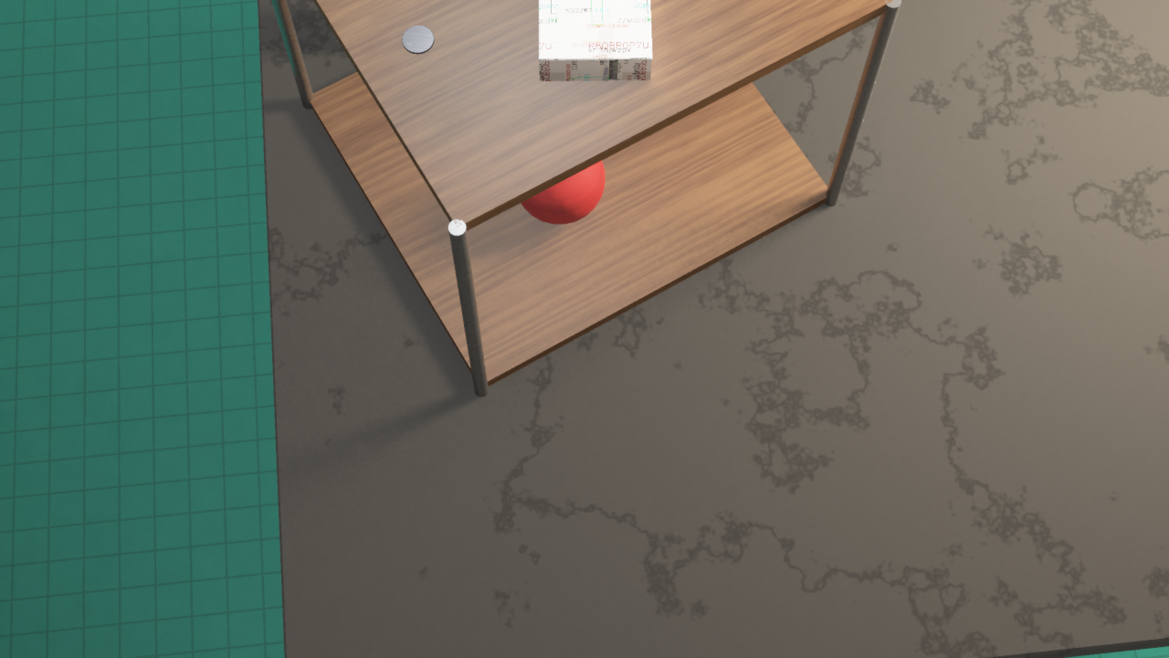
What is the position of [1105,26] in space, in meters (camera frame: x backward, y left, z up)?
(-1.528, -0.474, 0.275)

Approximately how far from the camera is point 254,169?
8.086ft

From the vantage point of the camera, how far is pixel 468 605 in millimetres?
1323

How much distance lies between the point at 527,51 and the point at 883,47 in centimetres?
26.4

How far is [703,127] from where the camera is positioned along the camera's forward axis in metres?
1.472

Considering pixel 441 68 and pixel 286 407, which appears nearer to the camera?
pixel 441 68

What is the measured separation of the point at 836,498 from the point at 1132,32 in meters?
0.529

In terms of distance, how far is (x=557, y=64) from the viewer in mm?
1126

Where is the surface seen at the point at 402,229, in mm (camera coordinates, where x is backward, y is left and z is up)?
(-1433, 155, 84)

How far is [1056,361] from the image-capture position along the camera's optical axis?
140.4 cm

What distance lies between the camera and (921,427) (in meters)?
1.381

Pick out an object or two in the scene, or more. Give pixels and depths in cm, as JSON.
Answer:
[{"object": "coin", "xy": [417, 39], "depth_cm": 115.6}]

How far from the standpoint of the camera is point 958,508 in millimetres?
1355

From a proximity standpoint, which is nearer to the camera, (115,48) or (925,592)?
(925,592)

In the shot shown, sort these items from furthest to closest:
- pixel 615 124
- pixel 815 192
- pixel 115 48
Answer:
pixel 115 48, pixel 815 192, pixel 615 124

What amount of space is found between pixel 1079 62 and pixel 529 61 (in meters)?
0.606

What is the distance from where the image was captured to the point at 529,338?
1396mm

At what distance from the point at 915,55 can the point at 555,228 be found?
37.0 cm
